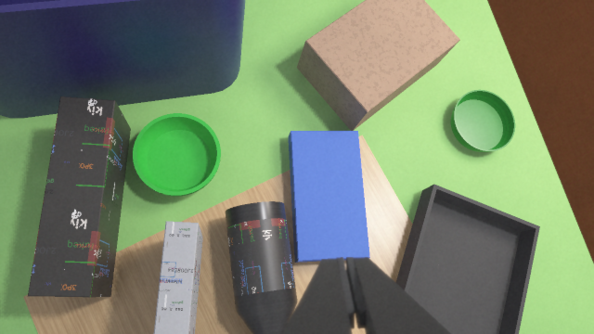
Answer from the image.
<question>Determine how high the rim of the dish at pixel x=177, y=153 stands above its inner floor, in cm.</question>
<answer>2.0 cm</answer>
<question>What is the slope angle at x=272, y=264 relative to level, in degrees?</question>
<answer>14 degrees</answer>
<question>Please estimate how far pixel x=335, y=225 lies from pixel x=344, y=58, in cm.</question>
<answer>16.0 cm</answer>
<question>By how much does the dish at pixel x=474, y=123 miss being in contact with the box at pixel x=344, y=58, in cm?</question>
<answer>4.5 cm</answer>
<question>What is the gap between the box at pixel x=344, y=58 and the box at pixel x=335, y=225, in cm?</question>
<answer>0.5 cm</answer>
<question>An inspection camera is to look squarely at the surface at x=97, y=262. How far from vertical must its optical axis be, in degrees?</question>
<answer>89 degrees</answer>
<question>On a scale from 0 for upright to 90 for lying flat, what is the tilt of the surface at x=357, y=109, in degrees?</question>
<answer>1 degree</answer>
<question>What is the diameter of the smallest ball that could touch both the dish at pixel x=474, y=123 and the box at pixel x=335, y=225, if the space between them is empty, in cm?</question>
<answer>10.8 cm</answer>
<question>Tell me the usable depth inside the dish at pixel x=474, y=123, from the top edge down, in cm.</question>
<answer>1.5 cm</answer>
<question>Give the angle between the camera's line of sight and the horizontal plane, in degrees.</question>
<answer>72 degrees</answer>
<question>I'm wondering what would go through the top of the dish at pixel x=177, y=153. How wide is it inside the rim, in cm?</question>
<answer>7.2 cm</answer>
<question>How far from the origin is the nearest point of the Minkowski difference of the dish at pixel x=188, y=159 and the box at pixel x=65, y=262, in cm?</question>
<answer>0.9 cm</answer>
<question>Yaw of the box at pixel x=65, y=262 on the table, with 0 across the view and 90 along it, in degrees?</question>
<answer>89 degrees</answer>
